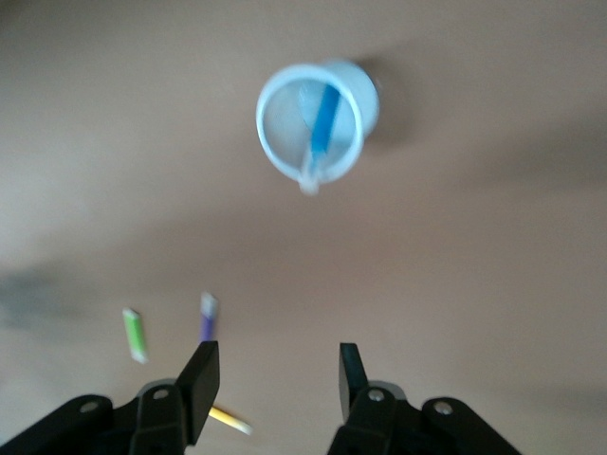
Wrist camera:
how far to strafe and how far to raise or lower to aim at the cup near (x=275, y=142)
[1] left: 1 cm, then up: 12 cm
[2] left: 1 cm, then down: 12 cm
[1] left: 1 cm, then up: 12 cm
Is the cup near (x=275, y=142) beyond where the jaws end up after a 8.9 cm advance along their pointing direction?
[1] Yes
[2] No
[1] Yes
